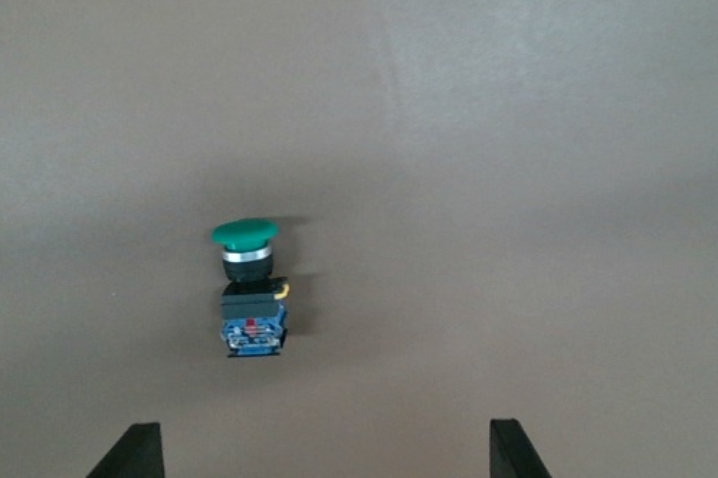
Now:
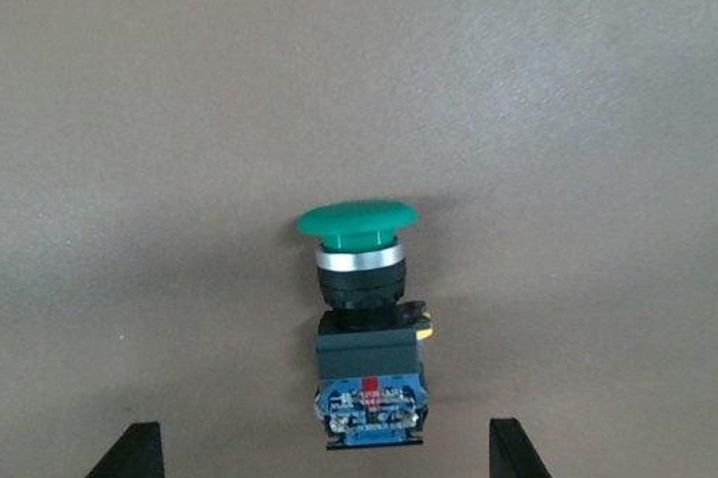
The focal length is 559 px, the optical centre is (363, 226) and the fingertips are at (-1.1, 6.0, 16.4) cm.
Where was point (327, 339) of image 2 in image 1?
[227, 297]
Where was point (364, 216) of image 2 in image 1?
[248, 232]
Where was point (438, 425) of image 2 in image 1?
[290, 345]
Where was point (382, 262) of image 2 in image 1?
[257, 257]
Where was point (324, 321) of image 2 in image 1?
[227, 289]
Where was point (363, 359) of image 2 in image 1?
[247, 308]
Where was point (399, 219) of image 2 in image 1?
[268, 233]
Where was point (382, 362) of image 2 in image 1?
[257, 310]
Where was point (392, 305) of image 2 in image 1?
[264, 280]
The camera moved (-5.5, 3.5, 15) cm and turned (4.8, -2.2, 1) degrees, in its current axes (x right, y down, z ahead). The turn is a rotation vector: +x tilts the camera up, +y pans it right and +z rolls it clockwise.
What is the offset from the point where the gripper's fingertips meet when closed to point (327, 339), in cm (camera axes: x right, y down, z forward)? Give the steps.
In image 1: (227, 297)
Lens distortion: small
Without the rotation = (227, 297) rotated by (-4.8, 2.2, -1) degrees = (249, 347)
Disparity in x = 249 - 327 = -78 px
Pixels from centre = 249 - 363 = -114 px
Depth = (focal length * move right - pixels from centre * move ahead) / disparity = (559 * (-5.5) - (-114) * 15) / (-78) = (-3074.5 - (-1710)) / (-78) = -1364.5 / (-78) = 17.5 cm
Right of the camera = (x - centre x) * depth / focal length = (327 - 363) * 17.5 / 559 = -1.1 cm
Down from the camera = (y - centre y) * depth / focal length = (339 - 226) * 17.5 / 559 = 3.5 cm
From the fingertips = (right, down, depth) - fingertips = (-1.1, 3.5, 17.5) - (-1.1, 6.0, 16.4) = (0.0, -2.5, 1.1) cm
Is that point where the fingertips would close? no
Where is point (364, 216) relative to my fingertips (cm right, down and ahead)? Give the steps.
In image 1: (248, 232)
Lens distortion: small
Without the rotation = (248, 232) rotated by (-4.8, 2.2, -1) degrees = (270, 281)
Disparity in x = 270 - 364 = -94 px
Pixels from centre = 270 - 363 = -93 px
Depth = (focal length * move right - pixels from centre * move ahead) / disparity = (559 * (-5.5) - (-93) * 15) / (-94) = (-3074.5 - (-1395)) / (-94) = -1679.5 / (-94) = 17.9 cm
Right of the camera = (x - centre x) * depth / focal length = (364 - 363) * 17.9 / 559 = 0.0 cm
Down from the camera = (y - centre y) * depth / focal length = (216 - 226) * 17.9 / 559 = -0.3 cm
From the fingertips = (right, down, depth) - fingertips = (0.0, -0.3, 17.9) - (-1.1, 6.0, 16.4) = (1.1, -6.3, 1.5) cm
Is that point where the fingertips would close? no
